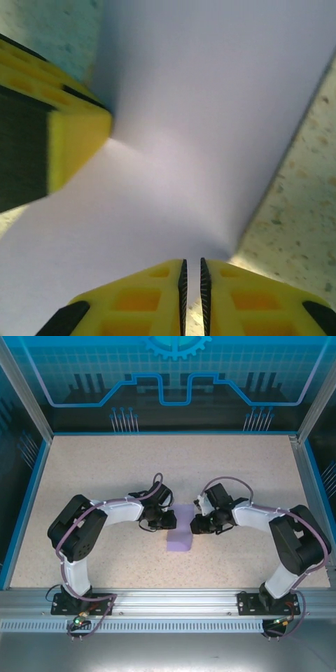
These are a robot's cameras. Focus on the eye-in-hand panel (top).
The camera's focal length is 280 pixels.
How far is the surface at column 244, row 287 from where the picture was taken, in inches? 2.7 inches
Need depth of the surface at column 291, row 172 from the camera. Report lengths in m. 0.087 meters
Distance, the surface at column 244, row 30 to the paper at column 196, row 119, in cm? 3.5 centimeters
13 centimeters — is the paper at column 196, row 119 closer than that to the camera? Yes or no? yes
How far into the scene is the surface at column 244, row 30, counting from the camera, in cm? 8.9 centimeters
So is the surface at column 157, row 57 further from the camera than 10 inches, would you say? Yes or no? no
